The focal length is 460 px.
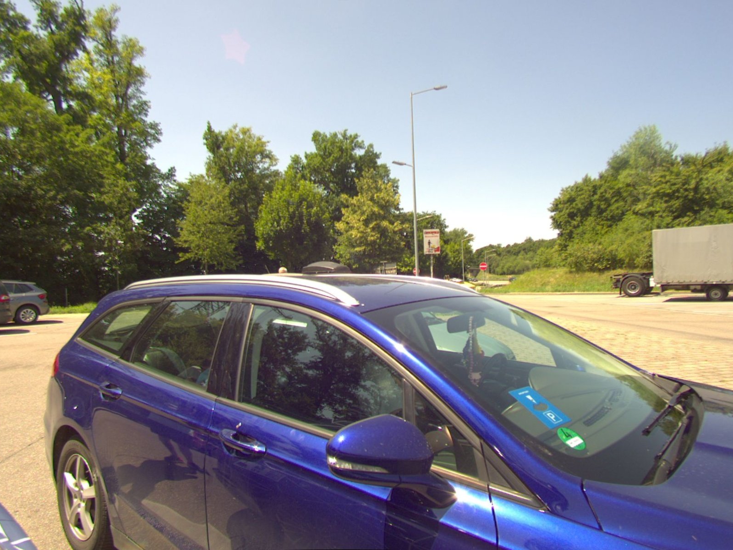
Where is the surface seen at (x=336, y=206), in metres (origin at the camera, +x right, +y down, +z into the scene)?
(-4.60, -9.88, 68.11)

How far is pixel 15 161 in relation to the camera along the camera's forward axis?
23.9m

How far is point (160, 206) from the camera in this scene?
37.8 metres

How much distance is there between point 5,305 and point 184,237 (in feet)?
64.3

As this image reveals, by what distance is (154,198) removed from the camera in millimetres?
39878

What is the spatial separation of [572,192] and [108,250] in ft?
155

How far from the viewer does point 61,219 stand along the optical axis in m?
27.1

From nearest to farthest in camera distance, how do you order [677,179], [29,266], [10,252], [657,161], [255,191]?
[10,252] < [29,266] < [677,179] < [657,161] < [255,191]

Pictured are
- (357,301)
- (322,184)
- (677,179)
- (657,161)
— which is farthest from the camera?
(322,184)

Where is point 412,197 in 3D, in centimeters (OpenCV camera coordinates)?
(274, -447, 2727)

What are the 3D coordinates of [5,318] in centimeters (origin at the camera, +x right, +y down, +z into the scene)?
(-1050, 123, 1282)

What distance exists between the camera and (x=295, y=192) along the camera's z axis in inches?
1451

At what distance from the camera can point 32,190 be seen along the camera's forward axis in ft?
83.1

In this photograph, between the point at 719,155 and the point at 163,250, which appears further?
the point at 719,155

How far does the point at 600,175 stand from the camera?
50264 mm

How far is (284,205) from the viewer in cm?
3460

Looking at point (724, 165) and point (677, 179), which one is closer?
point (677, 179)

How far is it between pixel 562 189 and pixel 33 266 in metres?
50.4

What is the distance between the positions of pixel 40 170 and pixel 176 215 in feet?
48.8

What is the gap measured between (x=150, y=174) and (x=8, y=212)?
42.2 feet

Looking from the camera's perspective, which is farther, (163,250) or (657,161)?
(657,161)

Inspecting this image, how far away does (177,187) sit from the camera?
4273 cm

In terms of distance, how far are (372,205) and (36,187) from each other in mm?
18166
